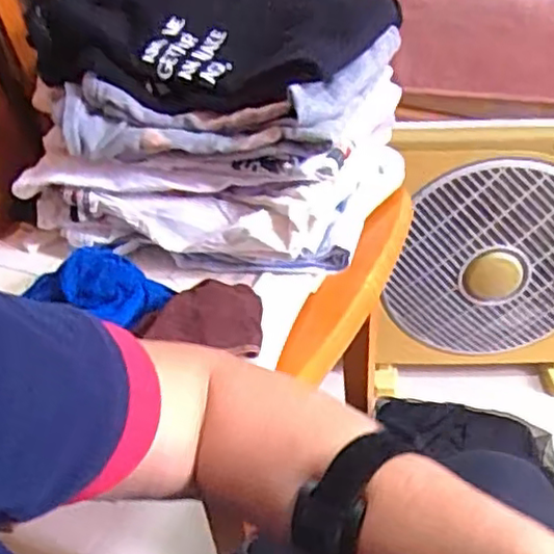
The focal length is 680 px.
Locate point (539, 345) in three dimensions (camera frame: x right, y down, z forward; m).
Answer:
(0.403, 0.105, 1.026)

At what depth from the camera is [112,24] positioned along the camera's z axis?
2.071 feet

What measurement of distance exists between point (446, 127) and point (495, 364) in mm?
390

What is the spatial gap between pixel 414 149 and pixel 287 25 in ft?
0.98

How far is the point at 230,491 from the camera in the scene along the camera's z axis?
1.116 ft

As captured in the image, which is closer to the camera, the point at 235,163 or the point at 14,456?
the point at 14,456

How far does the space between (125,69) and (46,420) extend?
40.4 centimetres

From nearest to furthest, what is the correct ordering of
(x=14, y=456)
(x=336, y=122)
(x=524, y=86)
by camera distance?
1. (x=14, y=456)
2. (x=336, y=122)
3. (x=524, y=86)

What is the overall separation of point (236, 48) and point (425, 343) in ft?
1.91

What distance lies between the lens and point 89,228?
661 millimetres

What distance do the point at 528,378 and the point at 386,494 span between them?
0.86 metres

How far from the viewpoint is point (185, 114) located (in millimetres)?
595

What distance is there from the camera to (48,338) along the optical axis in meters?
0.29

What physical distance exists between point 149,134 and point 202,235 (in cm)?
9.4

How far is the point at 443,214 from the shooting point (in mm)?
905

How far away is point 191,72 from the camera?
1.953 feet

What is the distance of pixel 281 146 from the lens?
1.839 ft

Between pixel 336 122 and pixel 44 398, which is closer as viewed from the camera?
pixel 44 398

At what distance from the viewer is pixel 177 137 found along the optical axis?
59.2 cm

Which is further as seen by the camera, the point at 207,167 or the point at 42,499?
the point at 207,167

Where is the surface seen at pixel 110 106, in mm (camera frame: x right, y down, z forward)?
(-141, -144, 610)

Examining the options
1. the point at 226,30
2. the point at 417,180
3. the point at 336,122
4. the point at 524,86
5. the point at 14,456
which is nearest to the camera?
the point at 14,456

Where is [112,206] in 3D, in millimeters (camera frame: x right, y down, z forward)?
(-146, -62, 630)
